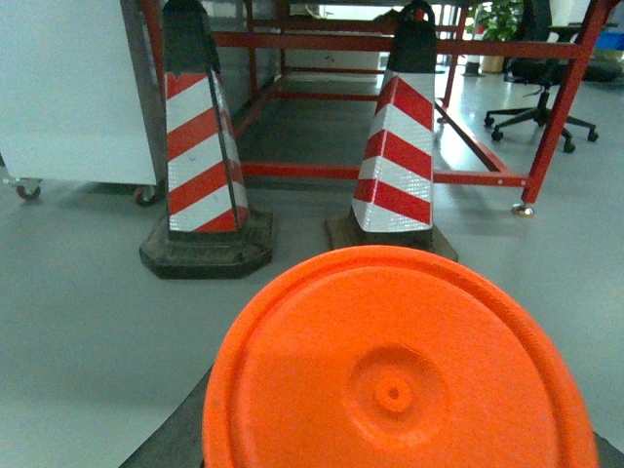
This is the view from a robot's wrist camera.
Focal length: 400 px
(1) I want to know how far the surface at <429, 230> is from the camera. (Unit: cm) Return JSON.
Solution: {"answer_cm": 112.9}
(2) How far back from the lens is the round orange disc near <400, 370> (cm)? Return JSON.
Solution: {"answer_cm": 7.7}
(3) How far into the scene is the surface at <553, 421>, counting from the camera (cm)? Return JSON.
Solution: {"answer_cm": 6.6}
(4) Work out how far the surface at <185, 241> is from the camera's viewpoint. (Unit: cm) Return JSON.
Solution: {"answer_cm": 108.1}
